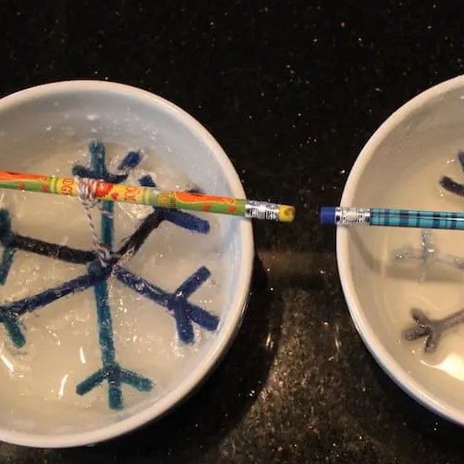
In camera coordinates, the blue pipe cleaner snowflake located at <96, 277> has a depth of 0.509 m.
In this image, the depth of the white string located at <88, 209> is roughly 0.477 m.
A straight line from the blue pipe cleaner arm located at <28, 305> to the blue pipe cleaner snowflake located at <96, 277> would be 0.034 m long.
